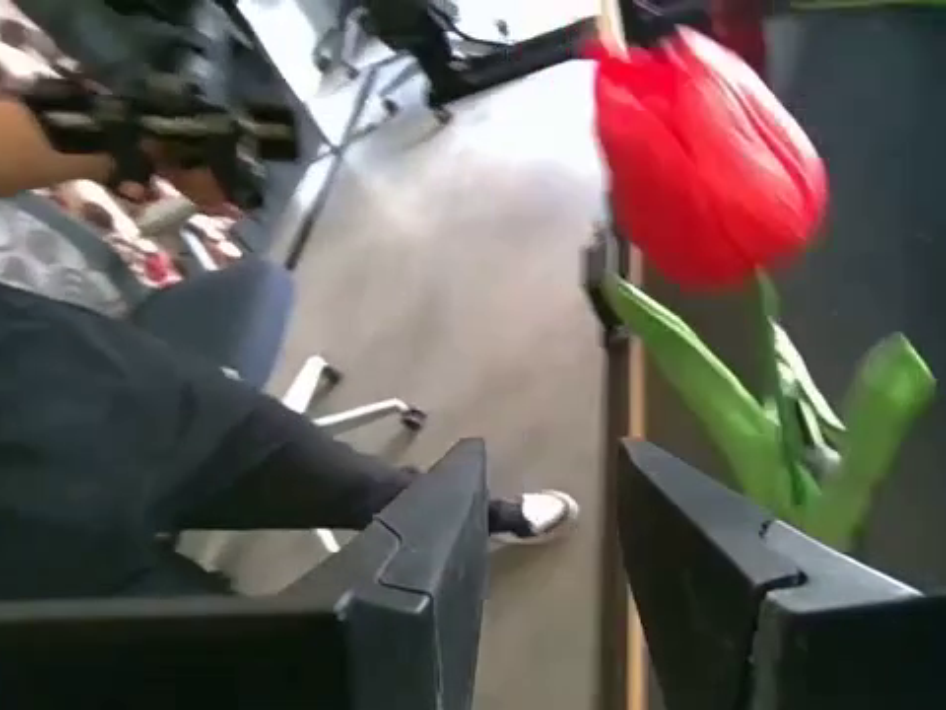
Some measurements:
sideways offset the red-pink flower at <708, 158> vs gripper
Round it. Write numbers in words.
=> right by two centimetres
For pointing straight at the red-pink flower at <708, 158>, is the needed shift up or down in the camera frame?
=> up
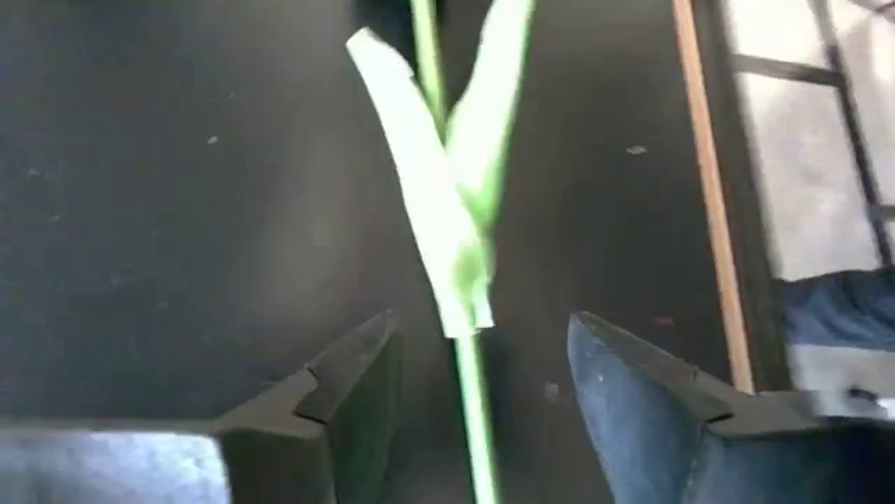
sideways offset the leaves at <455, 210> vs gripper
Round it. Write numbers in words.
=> left by one centimetre
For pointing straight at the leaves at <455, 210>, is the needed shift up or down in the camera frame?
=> up
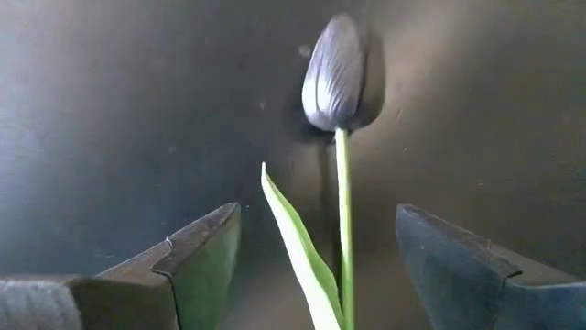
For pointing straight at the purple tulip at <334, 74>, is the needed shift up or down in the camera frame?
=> up
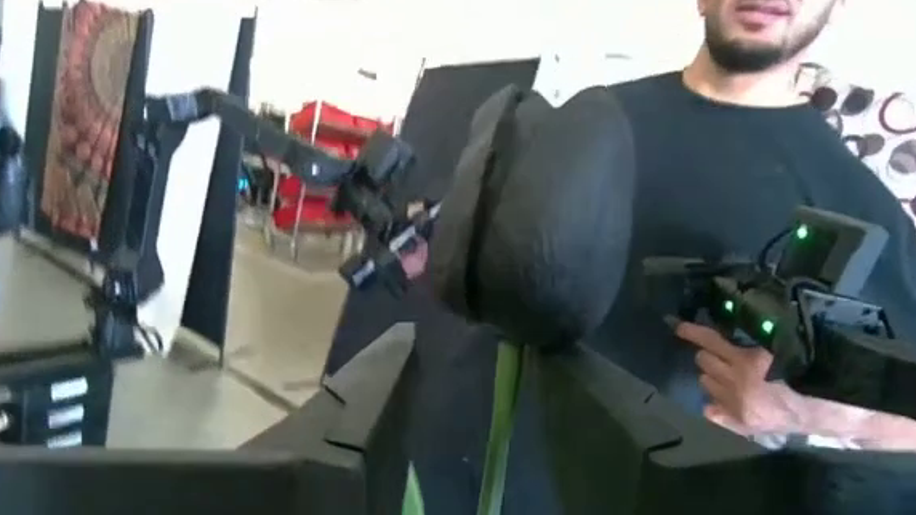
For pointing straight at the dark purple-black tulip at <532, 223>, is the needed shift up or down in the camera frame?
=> up
